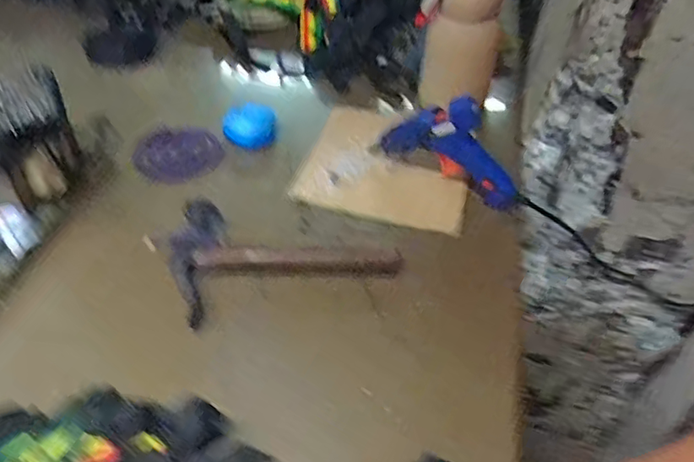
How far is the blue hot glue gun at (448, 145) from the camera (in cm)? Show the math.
Endpoints: (384, 133), (519, 202)
True size ≈ 13.3 cm
Apparent size = √((519 - 384)² + (202 - 133)²) = 152 px
Focal length ≈ 570 px
Distance from the camera = focal length · true size / apparent size = 570 · 13.3 / 152 = 49.9 cm
